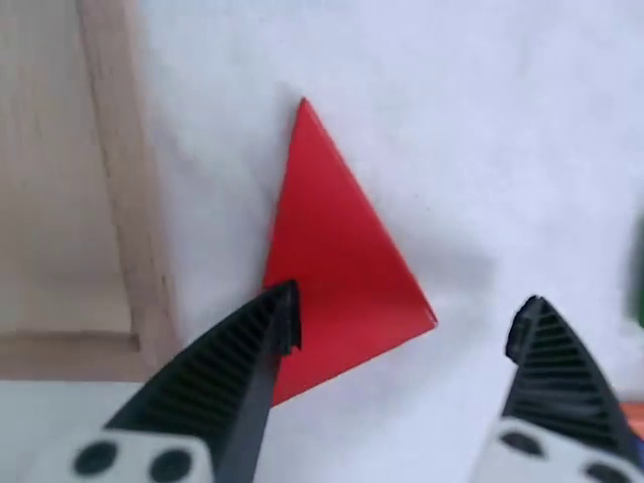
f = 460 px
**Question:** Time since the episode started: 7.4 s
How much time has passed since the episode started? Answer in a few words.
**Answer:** 7.4 seconds

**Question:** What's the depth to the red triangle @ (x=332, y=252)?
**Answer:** 14 centimeters

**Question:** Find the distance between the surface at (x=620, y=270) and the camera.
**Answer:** 13 centimeters

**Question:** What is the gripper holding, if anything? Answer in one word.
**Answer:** Nothing

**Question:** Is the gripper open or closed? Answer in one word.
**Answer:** Open

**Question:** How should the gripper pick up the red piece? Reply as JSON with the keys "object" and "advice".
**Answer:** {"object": "red piece", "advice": "Center the fingers on either side of it, then close gently and lift straight up."}

